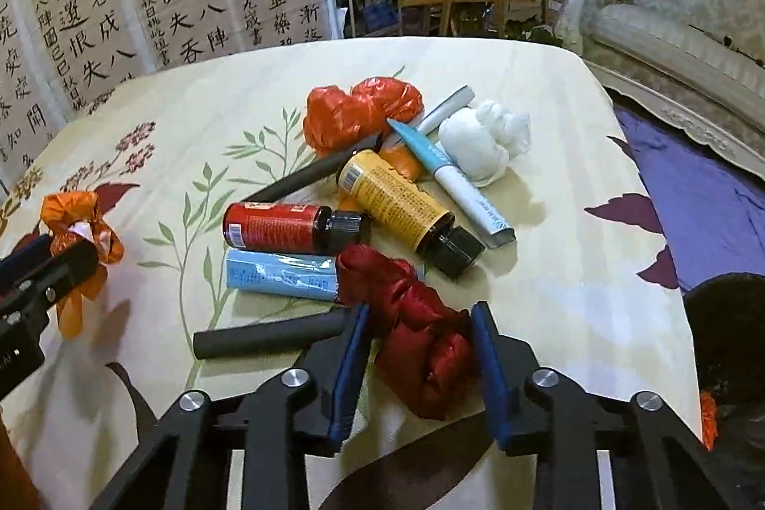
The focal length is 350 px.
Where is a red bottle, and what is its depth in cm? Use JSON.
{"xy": [291, 227], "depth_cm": 14.5}
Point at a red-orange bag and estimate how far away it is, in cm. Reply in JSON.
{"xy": [359, 115], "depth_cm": 17.6}
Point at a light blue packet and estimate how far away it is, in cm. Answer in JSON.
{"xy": [279, 277], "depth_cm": 14.0}
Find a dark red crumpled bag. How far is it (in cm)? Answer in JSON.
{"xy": [422, 331], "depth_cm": 10.2}
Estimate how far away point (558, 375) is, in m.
0.08
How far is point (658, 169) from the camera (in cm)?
110.2
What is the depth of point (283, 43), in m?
0.97
